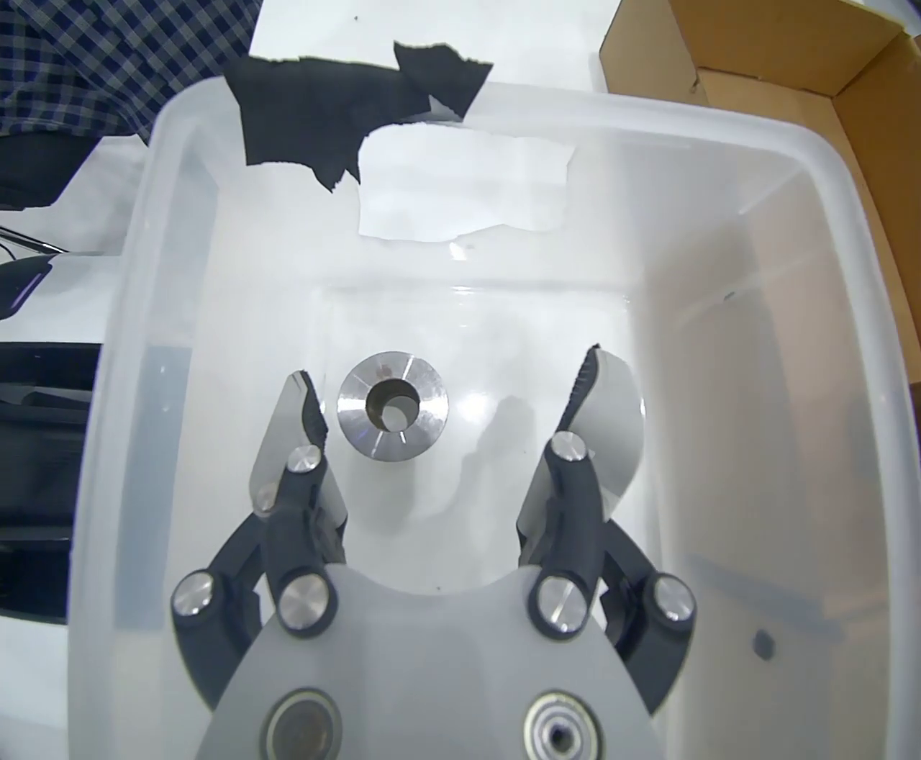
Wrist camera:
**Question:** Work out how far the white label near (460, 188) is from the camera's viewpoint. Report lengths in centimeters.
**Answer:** 11.7 cm.

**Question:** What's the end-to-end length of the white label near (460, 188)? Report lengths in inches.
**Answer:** 2.7 in.

